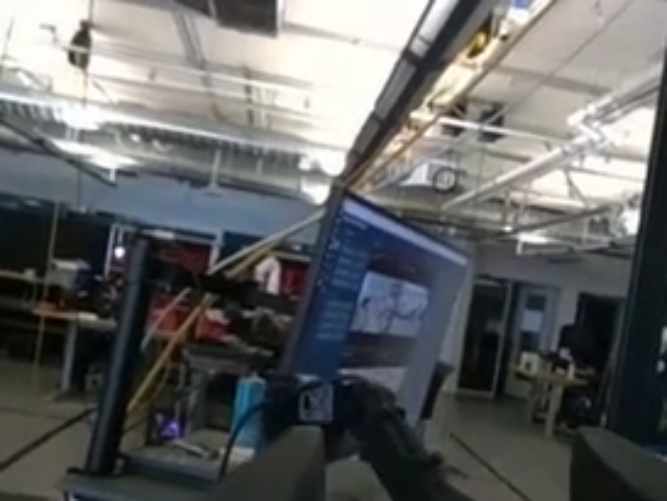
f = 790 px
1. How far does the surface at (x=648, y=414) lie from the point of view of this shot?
Maybe 0.78 m.
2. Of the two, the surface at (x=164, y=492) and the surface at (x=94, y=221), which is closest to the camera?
The closer one is the surface at (x=164, y=492).
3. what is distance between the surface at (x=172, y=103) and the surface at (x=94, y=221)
1.07 m
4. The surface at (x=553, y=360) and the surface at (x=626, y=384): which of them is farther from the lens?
That's the surface at (x=553, y=360).
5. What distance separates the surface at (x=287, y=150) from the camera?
Depth: 6.16 m.
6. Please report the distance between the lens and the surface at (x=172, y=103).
Roughly 6.22 m from the viewpoint.
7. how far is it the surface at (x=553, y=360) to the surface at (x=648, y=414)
They're about 5.24 m apart.
